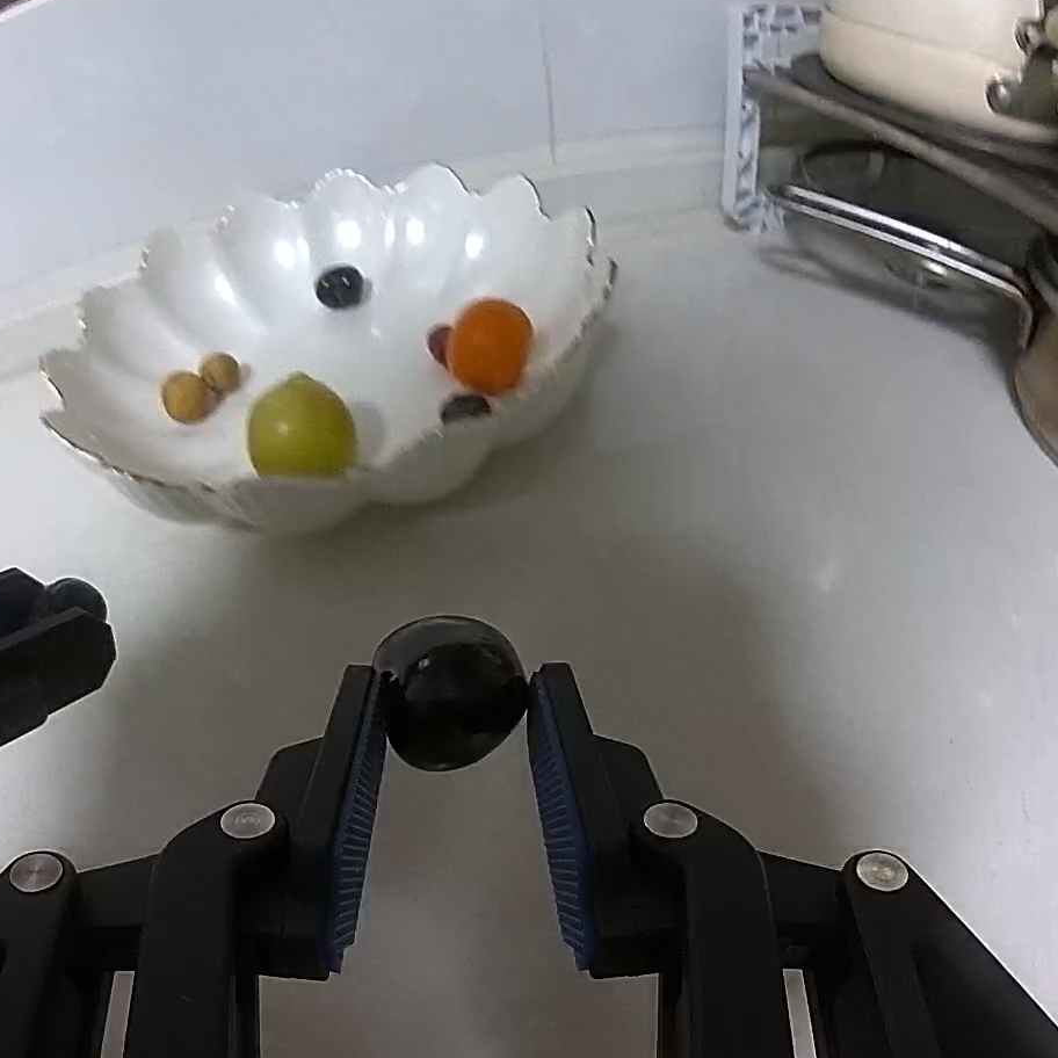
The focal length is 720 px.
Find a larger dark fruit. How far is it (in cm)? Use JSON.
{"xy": [455, 697], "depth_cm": 11.8}
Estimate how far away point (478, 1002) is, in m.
0.17
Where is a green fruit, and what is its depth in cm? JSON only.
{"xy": [301, 430], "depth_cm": 29.0}
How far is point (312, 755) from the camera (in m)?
0.10
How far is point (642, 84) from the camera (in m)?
0.44
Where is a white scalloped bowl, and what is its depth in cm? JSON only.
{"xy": [229, 283], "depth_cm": 42.2}
